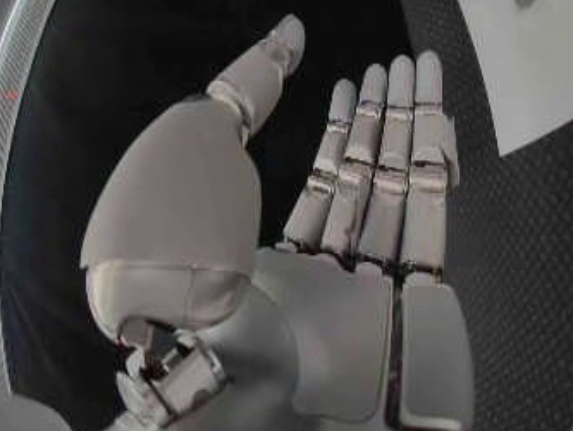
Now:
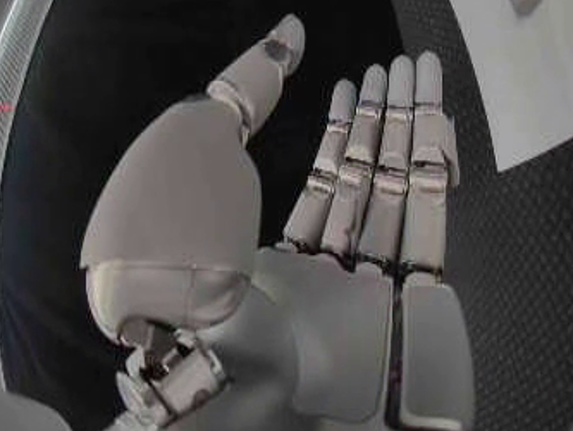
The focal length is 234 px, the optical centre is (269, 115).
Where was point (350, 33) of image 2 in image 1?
[355, 26]
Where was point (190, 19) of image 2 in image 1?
[197, 10]
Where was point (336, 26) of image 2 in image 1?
[342, 19]
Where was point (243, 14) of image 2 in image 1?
[250, 6]
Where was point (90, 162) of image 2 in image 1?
[96, 150]
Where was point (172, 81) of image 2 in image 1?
[179, 71]
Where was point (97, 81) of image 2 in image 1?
[103, 70]
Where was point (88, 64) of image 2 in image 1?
[94, 53]
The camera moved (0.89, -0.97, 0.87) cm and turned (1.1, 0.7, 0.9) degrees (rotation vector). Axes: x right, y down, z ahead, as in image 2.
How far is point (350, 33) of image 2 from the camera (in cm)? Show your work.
Same point in image 1: (355, 26)
Lens distortion: too large to triangulate
Estimated depth: about 70.5 cm
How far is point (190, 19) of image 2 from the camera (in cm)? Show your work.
Same point in image 1: (197, 10)
Lens distortion: too large to triangulate
Estimated depth: about 81.8 cm
